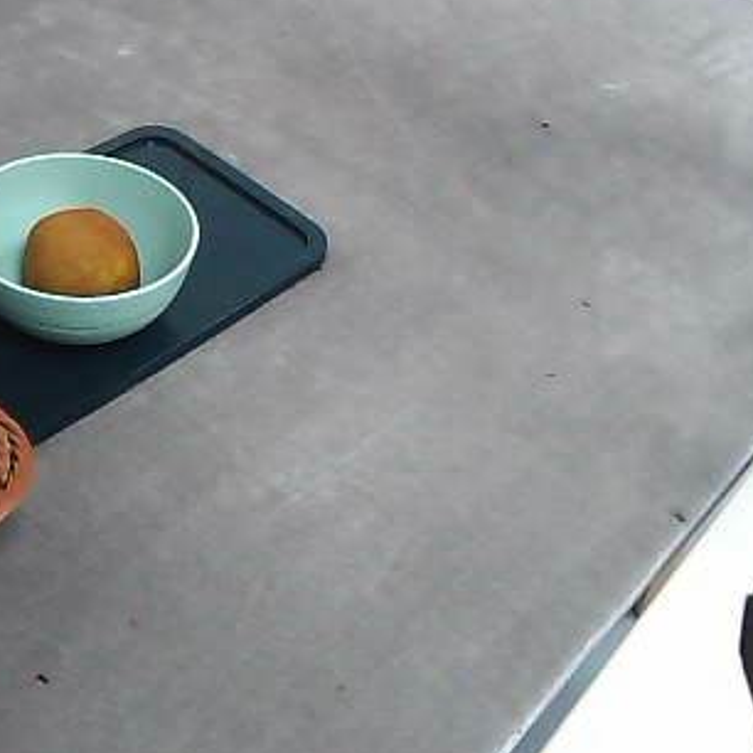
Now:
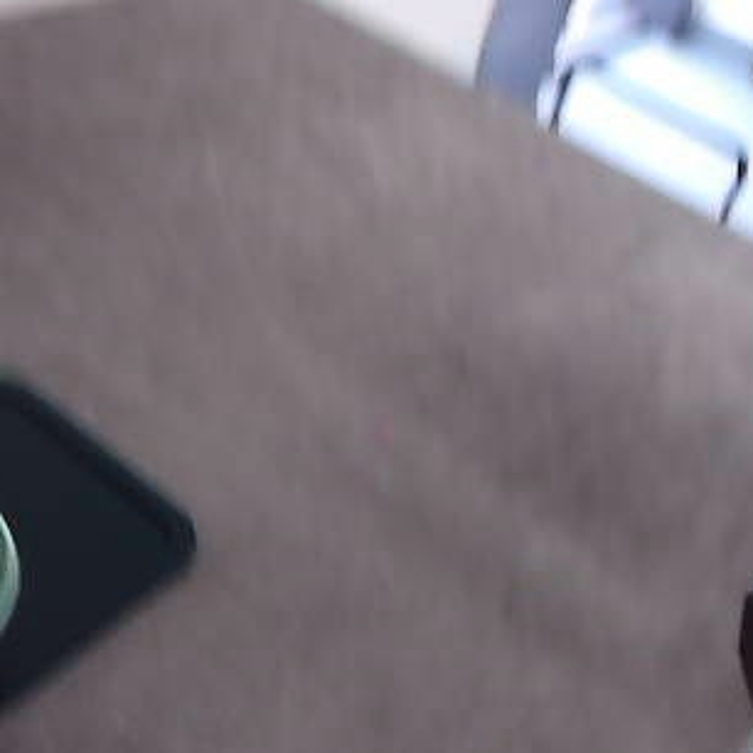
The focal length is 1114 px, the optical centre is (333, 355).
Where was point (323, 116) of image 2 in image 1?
out of view
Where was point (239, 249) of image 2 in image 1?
[347, 37]
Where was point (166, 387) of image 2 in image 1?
[292, 139]
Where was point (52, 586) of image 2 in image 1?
[216, 272]
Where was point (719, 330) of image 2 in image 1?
out of view
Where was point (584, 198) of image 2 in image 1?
out of view
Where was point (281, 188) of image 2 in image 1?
out of view
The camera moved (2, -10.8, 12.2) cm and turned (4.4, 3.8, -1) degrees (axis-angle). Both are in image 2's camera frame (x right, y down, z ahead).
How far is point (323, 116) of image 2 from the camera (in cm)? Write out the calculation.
Match in image 1: out of view, so can't triangulate
Depth ~ 94.0 cm
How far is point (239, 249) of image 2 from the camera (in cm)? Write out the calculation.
Match in image 1: (347, 37)
Lens distortion: small
With the camera's turn undone = (347, 37) rotated by (-4.4, -3.8, 1) degrees = (278, 127)
Disparity in y = 127 - 249 = -122 px
Pixels from centre = 127 - 355 = -228 px
Depth = (focal length * move down - pixels from centre * move ahead) / disparity = (1114 * (-10.8) - (-228) * 12.2) / (-122) = (-12031.2 - (-2781.6)) / (-122) = -9249.6 / (-122) = 75.8 cm
